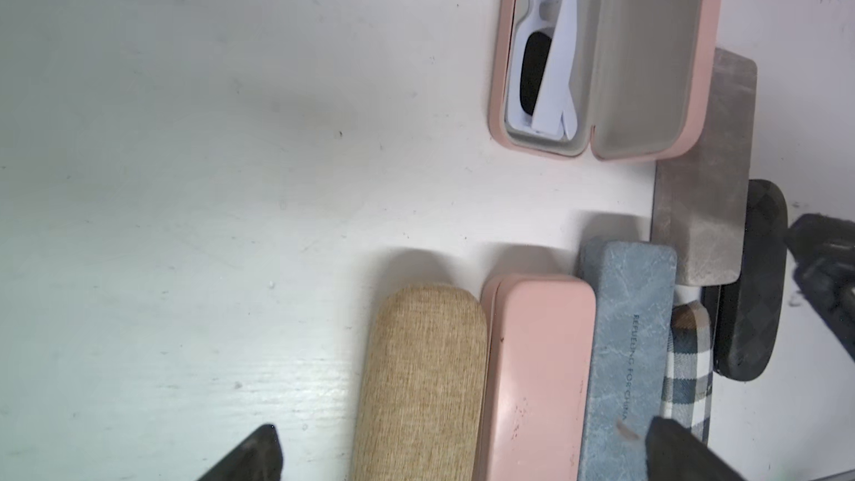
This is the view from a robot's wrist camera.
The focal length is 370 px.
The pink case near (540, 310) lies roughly 13 cm from the fingertips.
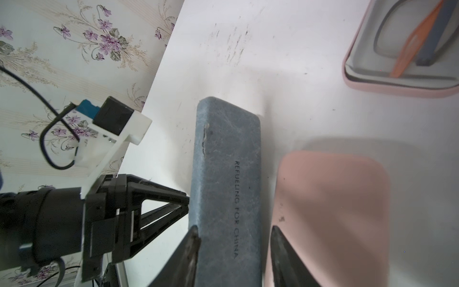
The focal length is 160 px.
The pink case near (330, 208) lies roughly 7 cm from the fingertips.
